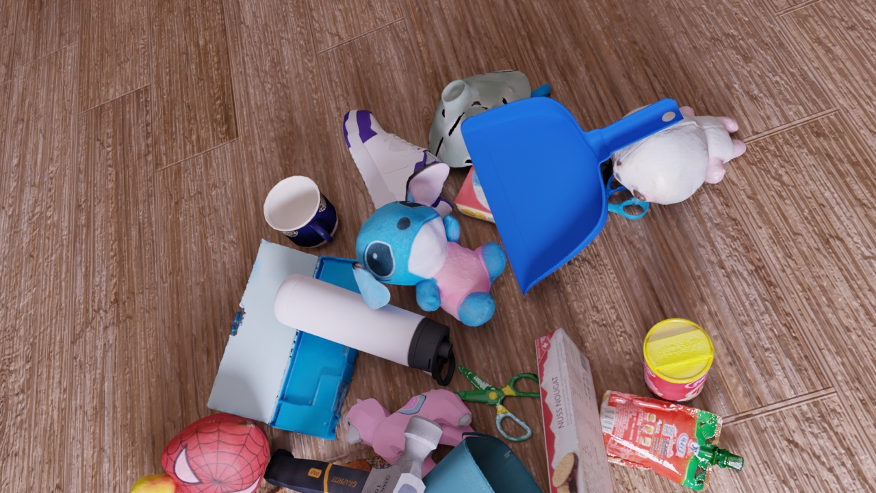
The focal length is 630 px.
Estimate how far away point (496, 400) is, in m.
0.769
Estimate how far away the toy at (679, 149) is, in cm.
79.9
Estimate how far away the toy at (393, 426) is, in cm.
76.0
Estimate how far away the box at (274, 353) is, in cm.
86.1
